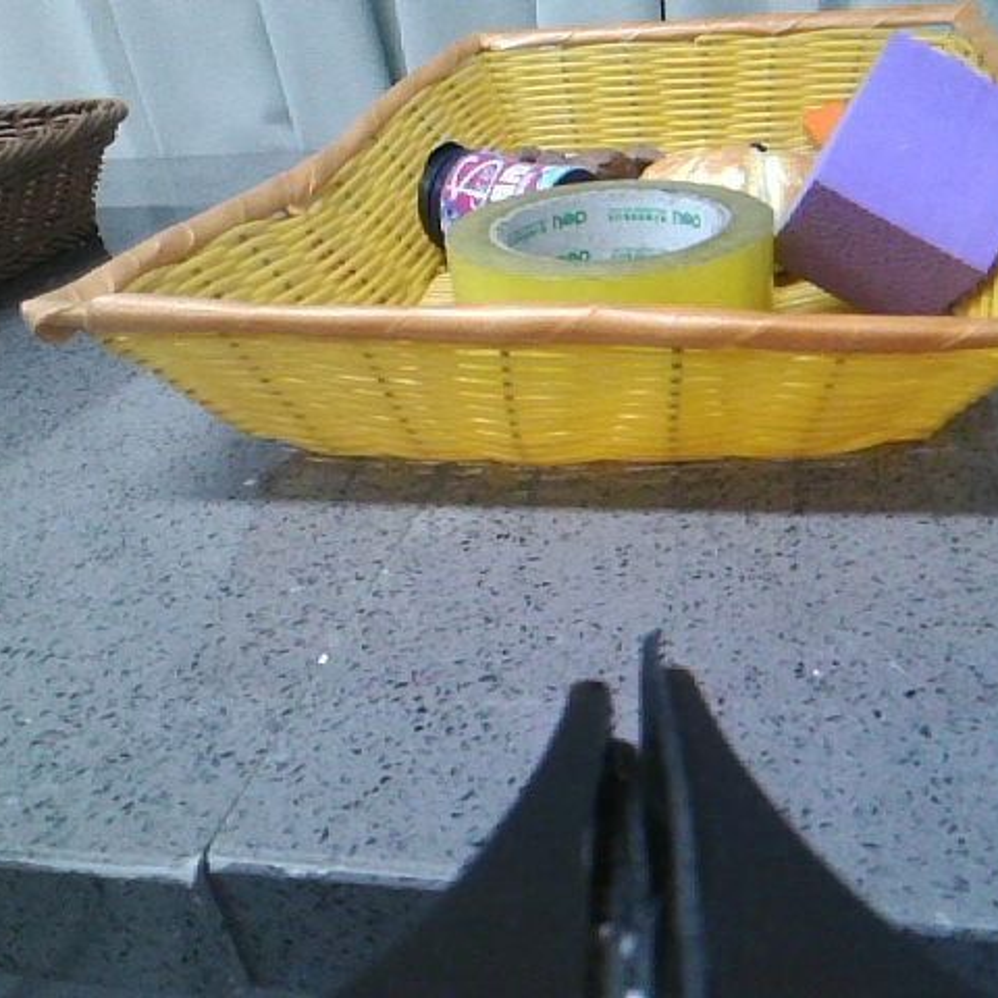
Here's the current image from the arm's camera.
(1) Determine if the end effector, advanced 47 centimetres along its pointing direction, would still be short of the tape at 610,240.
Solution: No.
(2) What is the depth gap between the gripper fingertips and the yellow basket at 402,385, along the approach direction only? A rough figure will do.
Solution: 0.18 metres more.
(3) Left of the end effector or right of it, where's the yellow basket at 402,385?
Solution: Left, as far as I can tell.
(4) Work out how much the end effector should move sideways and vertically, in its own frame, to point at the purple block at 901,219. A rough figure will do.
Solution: Shift 0.08 metres to the right and 0.03 metres up.
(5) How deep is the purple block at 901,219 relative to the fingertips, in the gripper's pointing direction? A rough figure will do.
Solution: 0.22 metres.
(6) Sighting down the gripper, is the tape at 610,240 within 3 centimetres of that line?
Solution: Yes.
